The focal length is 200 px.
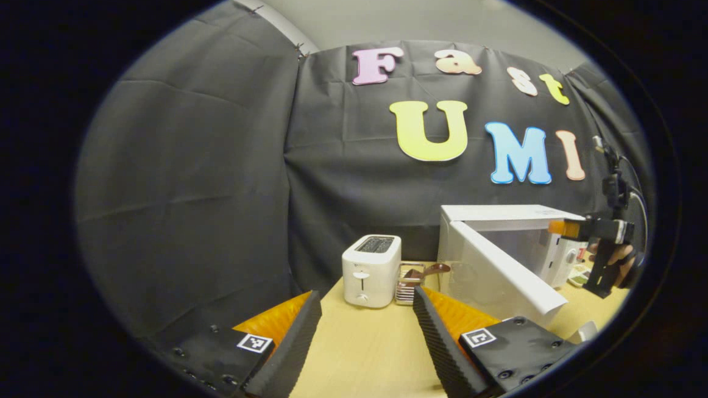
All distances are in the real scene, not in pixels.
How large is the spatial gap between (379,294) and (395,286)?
0.070m

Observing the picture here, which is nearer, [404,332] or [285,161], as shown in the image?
[404,332]

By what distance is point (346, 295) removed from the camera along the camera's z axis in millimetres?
486

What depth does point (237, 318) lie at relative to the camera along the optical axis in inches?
19.55

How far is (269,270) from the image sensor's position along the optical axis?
0.706m

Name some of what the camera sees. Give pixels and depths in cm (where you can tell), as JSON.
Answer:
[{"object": "wooden table", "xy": [367, 359]}, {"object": "small rack", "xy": [412, 283]}, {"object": "white toaster", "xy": [370, 267], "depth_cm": 45.3}]

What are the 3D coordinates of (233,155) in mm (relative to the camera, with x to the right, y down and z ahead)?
(-432, -180, 587)

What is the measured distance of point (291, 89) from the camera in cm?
86.9

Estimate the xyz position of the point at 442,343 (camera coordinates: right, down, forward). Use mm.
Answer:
(43, 82, 64)

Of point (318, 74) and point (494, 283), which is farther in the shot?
point (318, 74)

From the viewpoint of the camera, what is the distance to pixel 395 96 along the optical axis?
0.792 meters

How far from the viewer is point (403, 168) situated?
0.775 meters

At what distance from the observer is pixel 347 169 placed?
821 millimetres

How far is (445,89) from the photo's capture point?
0.733 metres

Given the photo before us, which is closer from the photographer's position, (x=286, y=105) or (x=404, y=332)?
(x=404, y=332)

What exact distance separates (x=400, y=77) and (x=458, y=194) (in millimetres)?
722

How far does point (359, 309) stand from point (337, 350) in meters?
0.172

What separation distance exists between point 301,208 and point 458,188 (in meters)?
0.711
